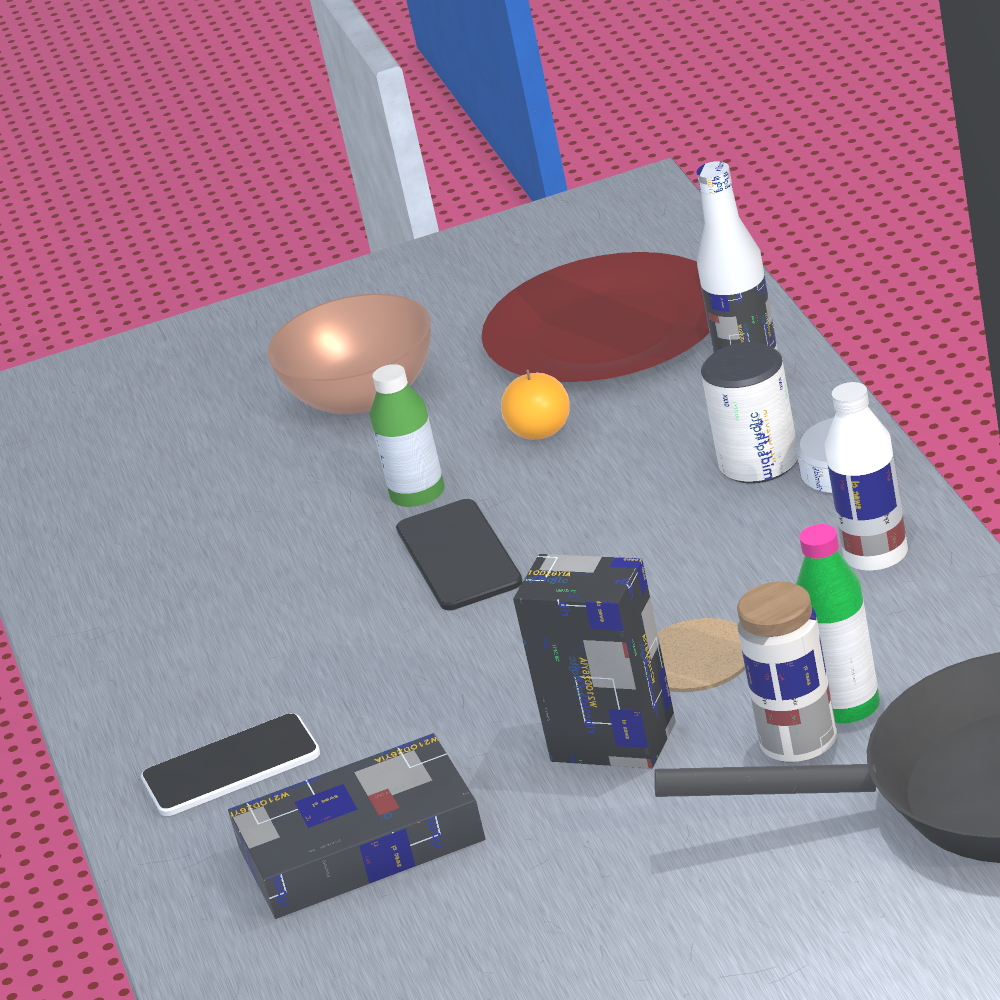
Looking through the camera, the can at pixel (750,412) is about 3.23 m away.
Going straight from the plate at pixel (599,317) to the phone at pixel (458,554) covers 0.42 m.
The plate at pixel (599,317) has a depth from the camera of 3.57 m.
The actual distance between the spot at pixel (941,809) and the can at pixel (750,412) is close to 0.53 m.
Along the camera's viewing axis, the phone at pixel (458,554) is 3.25 m out.
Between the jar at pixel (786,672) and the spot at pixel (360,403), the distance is 0.75 m.
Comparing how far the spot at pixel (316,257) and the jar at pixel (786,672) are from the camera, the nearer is the jar at pixel (786,672).
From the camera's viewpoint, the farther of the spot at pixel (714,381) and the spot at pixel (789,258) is the spot at pixel (789,258).
